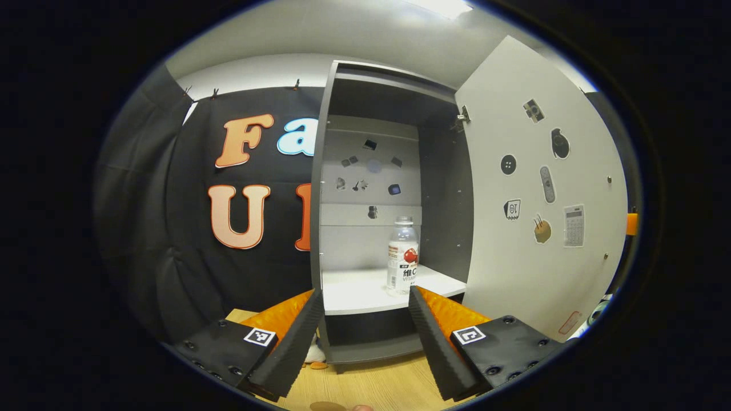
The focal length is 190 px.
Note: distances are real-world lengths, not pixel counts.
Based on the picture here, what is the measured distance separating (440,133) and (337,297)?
1.931 ft

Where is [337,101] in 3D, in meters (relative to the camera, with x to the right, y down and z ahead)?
(-0.080, -0.360, 0.451)

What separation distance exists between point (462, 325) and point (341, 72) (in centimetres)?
50.6

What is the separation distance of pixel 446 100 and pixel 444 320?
54.2 centimetres

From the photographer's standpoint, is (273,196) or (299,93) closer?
(273,196)

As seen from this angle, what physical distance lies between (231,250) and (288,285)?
0.979 ft

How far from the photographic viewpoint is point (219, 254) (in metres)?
0.586

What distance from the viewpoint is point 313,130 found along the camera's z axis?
0.734 meters

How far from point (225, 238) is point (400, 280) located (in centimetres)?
70.2

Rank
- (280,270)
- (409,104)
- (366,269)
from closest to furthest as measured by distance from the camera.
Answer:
(409,104) < (366,269) < (280,270)

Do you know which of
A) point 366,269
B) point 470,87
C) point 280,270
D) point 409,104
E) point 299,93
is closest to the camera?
point 470,87

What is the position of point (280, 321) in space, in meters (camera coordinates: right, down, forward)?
(-0.053, 0.081, 0.084)

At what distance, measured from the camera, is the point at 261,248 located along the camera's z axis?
0.625 m

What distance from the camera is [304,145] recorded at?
71.7 cm

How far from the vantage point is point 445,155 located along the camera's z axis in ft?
1.572

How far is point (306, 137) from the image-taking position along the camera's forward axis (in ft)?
2.374

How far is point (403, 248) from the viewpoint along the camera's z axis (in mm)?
332

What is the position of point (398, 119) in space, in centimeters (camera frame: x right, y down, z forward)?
(12.5, -36.9, 58.5)

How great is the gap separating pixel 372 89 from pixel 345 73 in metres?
0.085

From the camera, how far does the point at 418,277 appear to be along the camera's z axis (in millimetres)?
467

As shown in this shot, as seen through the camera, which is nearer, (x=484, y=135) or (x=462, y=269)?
(x=484, y=135)

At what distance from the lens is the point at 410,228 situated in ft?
1.161

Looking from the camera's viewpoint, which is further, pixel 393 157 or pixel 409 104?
pixel 393 157
